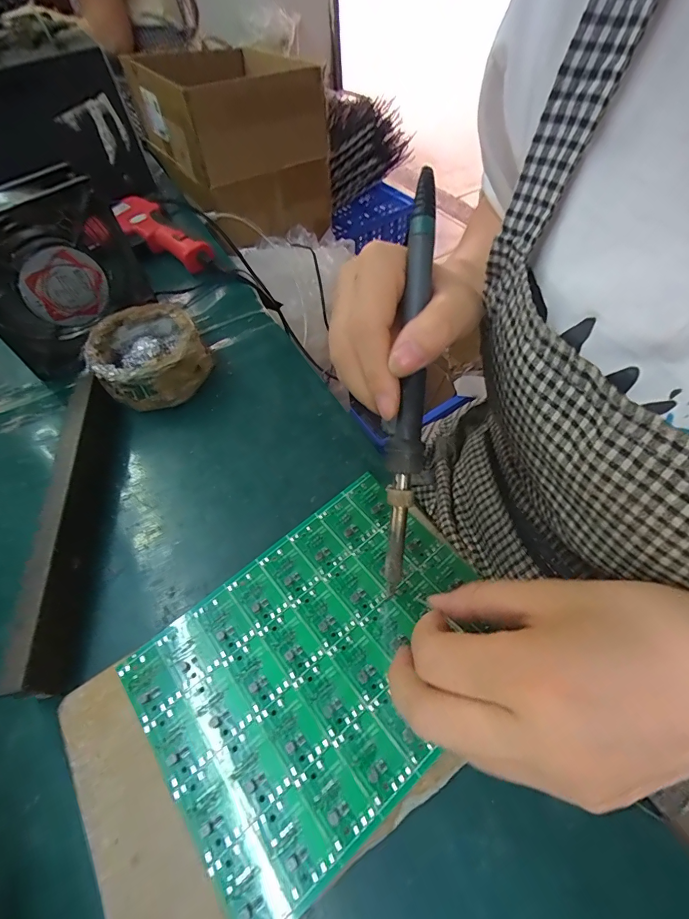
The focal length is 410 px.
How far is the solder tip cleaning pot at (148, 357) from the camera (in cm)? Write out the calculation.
Edges: (83, 357), (212, 357)
Physical size across the view ≈ 10.4 cm
Apparent size = 212 - 83 = 129 px
Distance from the camera = focal length × physical size / apparent size = 410 × 10.4 / 129 = 33.1 cm
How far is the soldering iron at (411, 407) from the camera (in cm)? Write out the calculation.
Edges: (419, 175), (398, 587)
Physical size across the view ≈ 20.1 cm
Apparent size = √((419 - 398)² + (587 - 175)²) = 413 px
Distance from the camera = focal length × physical size / apparent size = 410 × 20.1 / 413 = 20.0 cm
